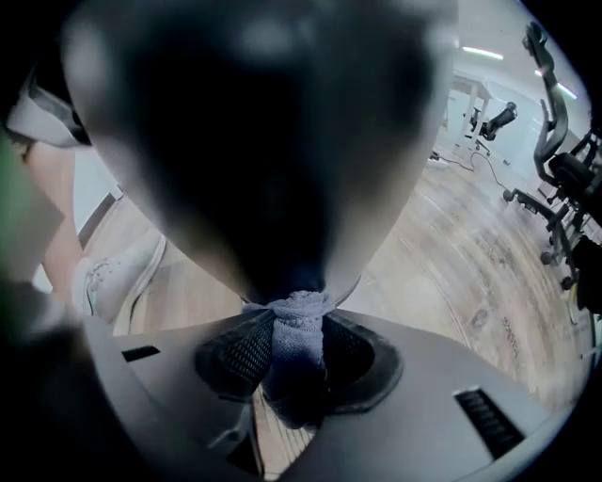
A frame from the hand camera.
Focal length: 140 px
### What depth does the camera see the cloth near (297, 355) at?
approx. 8.3 cm

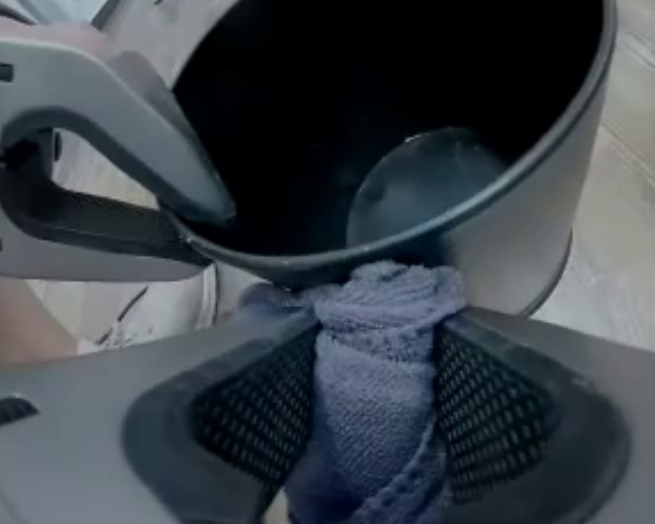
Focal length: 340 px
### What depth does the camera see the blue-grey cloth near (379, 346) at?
approx. 10.2 cm

